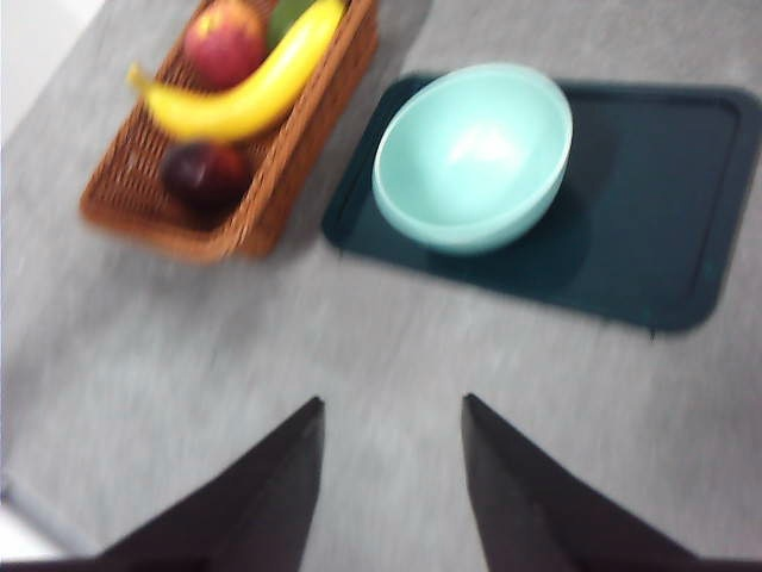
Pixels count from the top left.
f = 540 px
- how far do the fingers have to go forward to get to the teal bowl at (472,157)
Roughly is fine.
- Close to 282 millimeters.
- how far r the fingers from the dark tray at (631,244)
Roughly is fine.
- Estimated at 248 millimeters.
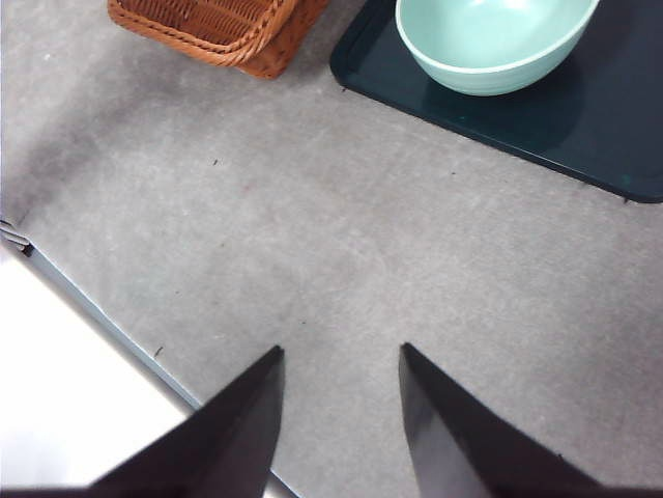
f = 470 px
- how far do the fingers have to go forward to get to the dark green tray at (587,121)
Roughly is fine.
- Close to 202 millimeters.
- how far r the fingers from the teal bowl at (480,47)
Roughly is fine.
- Estimated at 292 millimeters.
